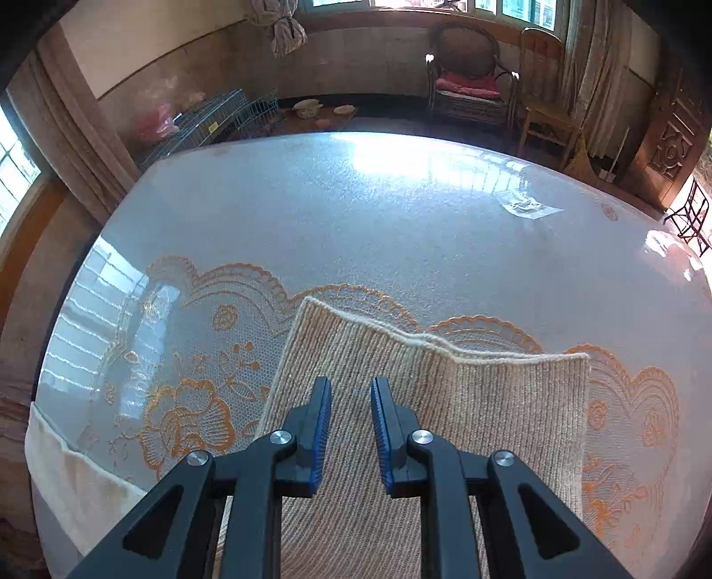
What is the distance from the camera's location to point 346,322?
0.508 feet

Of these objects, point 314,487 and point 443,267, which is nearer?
point 314,487

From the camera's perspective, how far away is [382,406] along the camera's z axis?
0.094 meters

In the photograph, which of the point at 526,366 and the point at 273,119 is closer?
the point at 526,366

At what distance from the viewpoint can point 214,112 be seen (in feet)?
3.440

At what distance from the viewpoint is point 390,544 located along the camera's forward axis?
11.4 centimetres

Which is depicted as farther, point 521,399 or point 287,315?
point 287,315

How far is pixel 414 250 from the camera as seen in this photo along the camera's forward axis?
0.197m

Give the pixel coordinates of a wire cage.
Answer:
[213, 120]

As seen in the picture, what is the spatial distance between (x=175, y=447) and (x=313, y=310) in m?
0.156

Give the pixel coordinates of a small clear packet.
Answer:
(529,206)

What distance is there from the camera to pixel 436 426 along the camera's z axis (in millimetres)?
131

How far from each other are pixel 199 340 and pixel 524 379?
0.759ft

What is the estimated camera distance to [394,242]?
0.664ft

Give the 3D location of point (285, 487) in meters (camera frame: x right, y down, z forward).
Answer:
(-0.019, 0.049, 0.062)

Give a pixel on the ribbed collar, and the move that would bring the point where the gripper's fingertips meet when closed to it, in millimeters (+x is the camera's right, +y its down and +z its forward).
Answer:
[444,400], offset (48, 12, 7)

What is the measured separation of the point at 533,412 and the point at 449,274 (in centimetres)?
11.0

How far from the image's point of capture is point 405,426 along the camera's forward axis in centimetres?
8.4

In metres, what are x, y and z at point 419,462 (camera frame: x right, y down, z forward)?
(0.019, 0.044, 0.069)

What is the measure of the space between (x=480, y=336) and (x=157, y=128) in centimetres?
165.1
